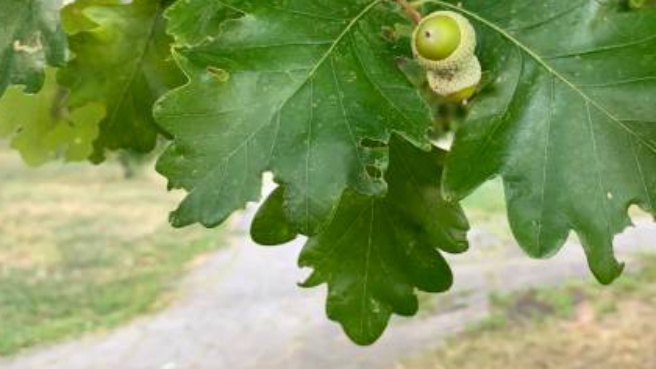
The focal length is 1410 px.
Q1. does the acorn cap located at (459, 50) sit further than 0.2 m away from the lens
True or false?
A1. true

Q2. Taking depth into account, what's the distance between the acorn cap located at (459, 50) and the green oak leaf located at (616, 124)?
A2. 0.056 m

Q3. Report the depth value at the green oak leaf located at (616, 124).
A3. 0.456 m

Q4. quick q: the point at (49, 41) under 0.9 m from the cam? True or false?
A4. true

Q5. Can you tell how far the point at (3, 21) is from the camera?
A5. 0.490 m

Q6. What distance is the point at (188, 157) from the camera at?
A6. 0.435 m

